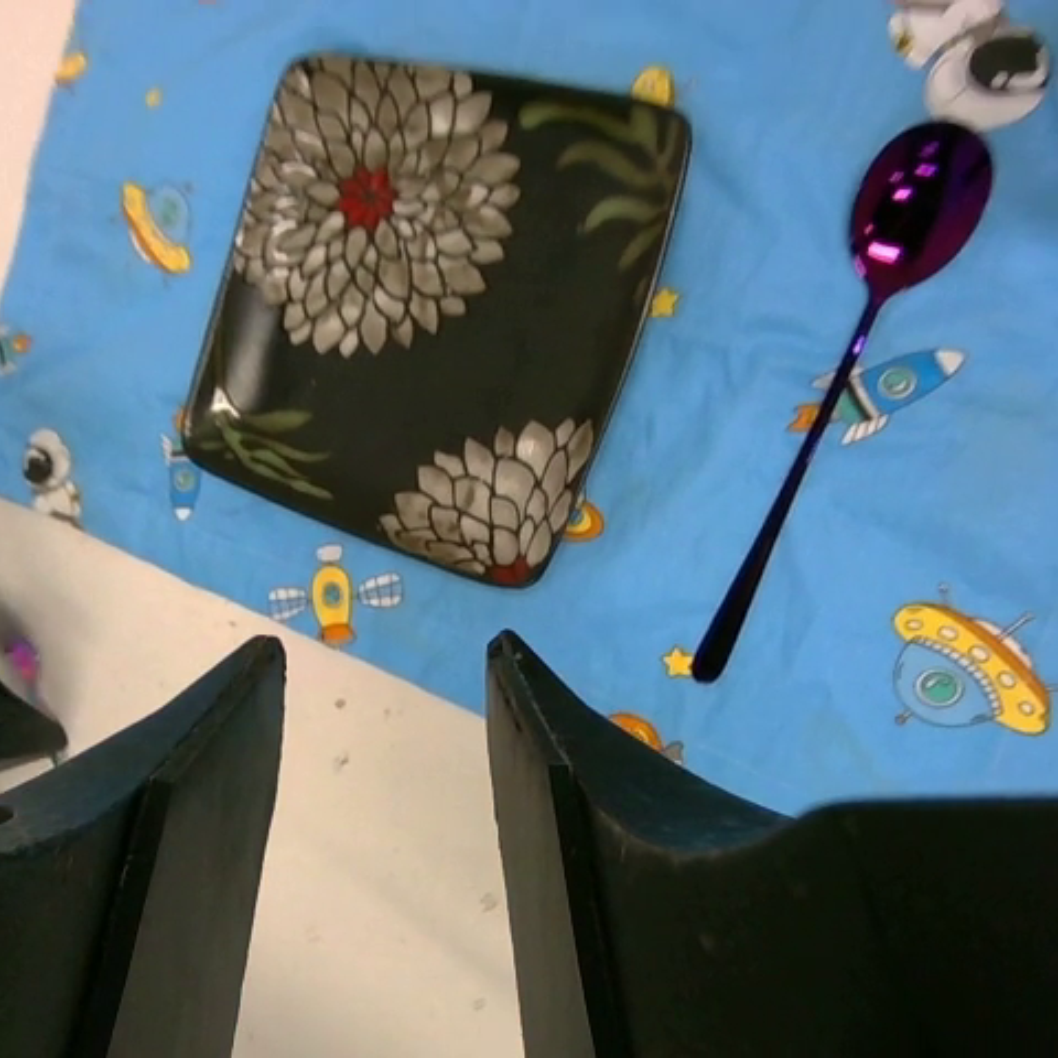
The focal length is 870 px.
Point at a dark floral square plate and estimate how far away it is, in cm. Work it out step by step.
Pixel: (441, 274)
Edges: (365, 537), (498, 76)
Span in the image = sqrt((498 - 365)**2 + (537 - 76)**2) = 480 px
True span ~ 19.5 cm
Depth = focal length * true span / span in the image = 870 * 19.5 / 480 = 35.3 cm
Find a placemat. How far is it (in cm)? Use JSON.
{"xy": [926, 651], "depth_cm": 30.2}
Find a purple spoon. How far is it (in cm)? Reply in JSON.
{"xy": [926, 186], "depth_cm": 28.3}
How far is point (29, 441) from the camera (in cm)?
48.8
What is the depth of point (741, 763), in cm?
32.9
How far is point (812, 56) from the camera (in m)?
0.313
